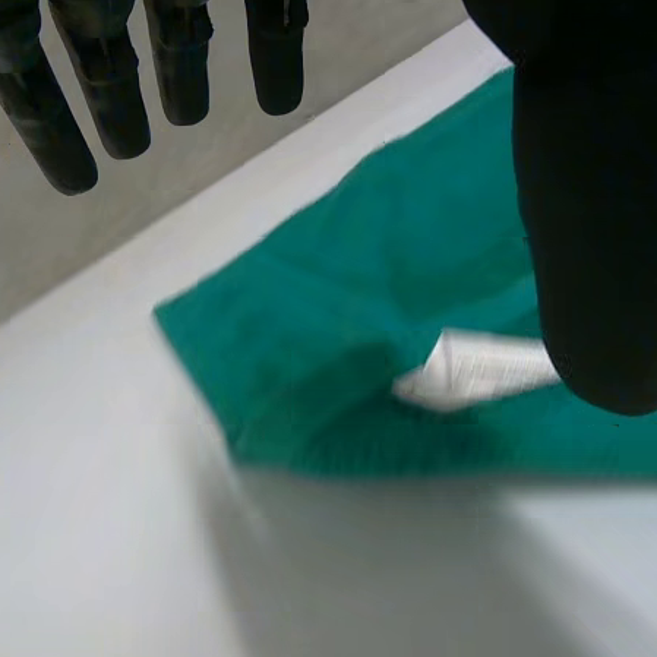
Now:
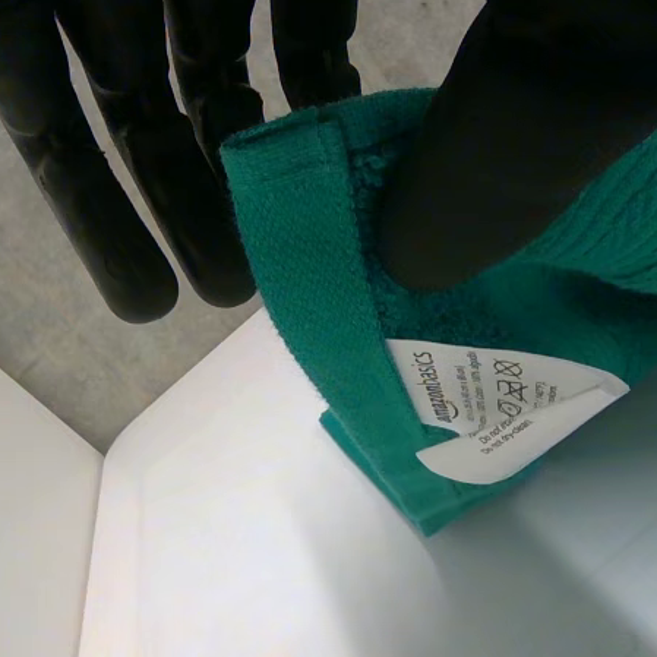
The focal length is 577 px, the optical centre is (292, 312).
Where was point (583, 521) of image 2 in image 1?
[309, 484]
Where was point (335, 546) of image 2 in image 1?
[79, 503]
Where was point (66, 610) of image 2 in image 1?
out of view
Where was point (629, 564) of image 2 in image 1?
[336, 529]
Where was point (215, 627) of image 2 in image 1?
out of view
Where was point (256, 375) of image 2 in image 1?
[72, 324]
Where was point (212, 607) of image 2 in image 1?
out of view
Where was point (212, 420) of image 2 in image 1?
[15, 368]
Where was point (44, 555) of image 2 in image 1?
out of view
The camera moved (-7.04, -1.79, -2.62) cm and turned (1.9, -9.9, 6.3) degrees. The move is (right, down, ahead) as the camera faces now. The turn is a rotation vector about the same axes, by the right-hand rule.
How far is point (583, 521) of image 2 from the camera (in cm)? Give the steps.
Same point in image 1: (309, 484)
Lens distortion: small
Corrected for the turn = (309, 484) rotated by (-1.9, 9.9, -6.3) degrees = (432, 501)
Parallax in x = 432 - 583 = -151 px
Pixels from centre = 432 - 292 = 140 px
Depth = (focal length * move right - pixels from centre * move ahead) / parallax = (577 * (-7.04) - 140 * (-2.62)) / (-151) = (-4062.08 - (-366.8)) / (-151) = -3695.28 / (-151) = 24.5 cm
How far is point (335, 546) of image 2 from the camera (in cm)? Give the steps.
Same point in image 1: (79, 503)
Lens distortion: small
Corrected for the turn = (79, 503) rotated by (-1.9, 9.9, -6.3) degrees = (207, 532)
Parallax in x = 207 - 335 = -128 px
Pixels from centre = 207 - 292 = -85 px
Depth = (focal length * move right - pixels from centre * move ahead) / parallax = (577 * (-7.04) - (-85) * (-2.62)) / (-128) = (-4062.08 - 222.7) / (-128) = -4284.78 / (-128) = 33.5 cm
